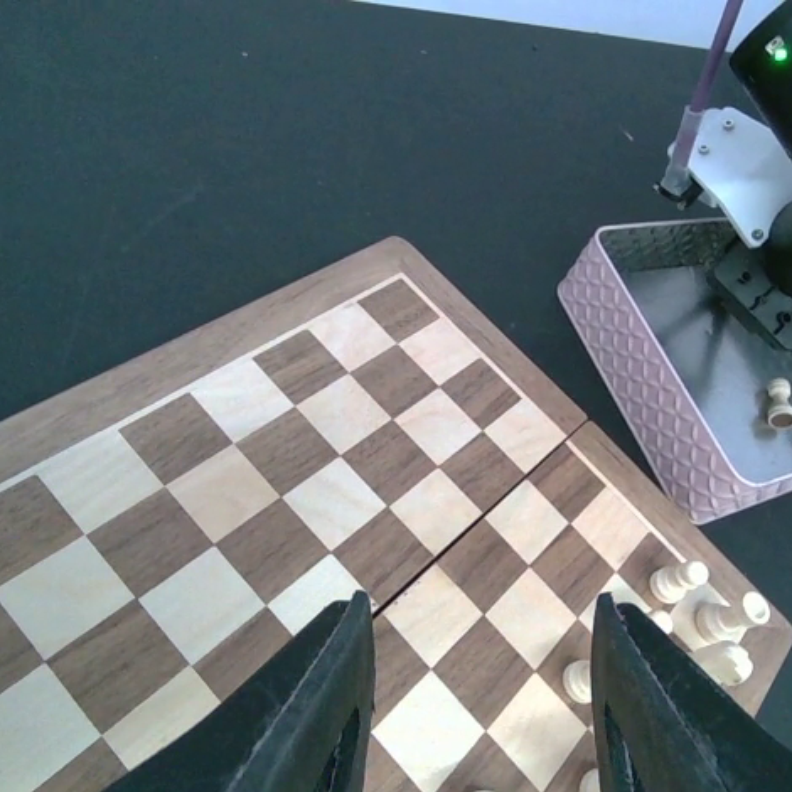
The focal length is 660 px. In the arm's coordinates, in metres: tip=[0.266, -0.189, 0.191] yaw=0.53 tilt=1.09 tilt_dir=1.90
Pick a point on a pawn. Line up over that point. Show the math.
Pawn: at (671, 582)
Going straight down, the gripper lands at: (307, 770)
Error right in the image ≈ 0.140 m
Error up in the image ≈ 0.076 m
Image right, in the arm's axes = (cos(yaw), sin(yaw)) = (cos(0.53), sin(0.53)) = (0.863, 0.506)
Image up, in the arm's axes = (-sin(yaw), cos(yaw)) = (-0.506, 0.863)
Move = error right * image right + error up * image up = 0.140 * (0.863, 0.506) + 0.076 * (-0.506, 0.863) = (0.082, 0.136) m
Target = tip + move = (0.266, -0.189) + (0.082, 0.136) = (0.348, -0.053) m
Length of the move = sqrt(0.082^2 + 0.136^2) = 0.159 m
Lined up to begin with (within 0.02 m)? 0.159 >= 0.02, so no
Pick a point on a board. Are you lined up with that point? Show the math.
Board: at (476, 711)
Going straight down, the gripper lands at: (307, 770)
Error right in the image ≈ 0.056 m
Error up in the image ≈ 0.020 m
Image right, in the arm's axes = (cos(yaw), sin(yaw)) = (cos(0.53), sin(0.53)) = (0.863, 0.506)
Image up, in the arm's axes = (-sin(yaw), cos(yaw)) = (-0.506, 0.863)
Move = error right * image right + error up * image up = 0.056 * (0.863, 0.506) + 0.020 * (-0.506, 0.863) = (0.038, 0.046) m
Target = tip + move = (0.266, -0.189) + (0.038, 0.046) = (0.304, -0.143) m
Length of the move = sqrt(0.038^2 + 0.046^2) = 0.060 m
Lined up (within 0.02 m)? 0.060 >= 0.02, so no
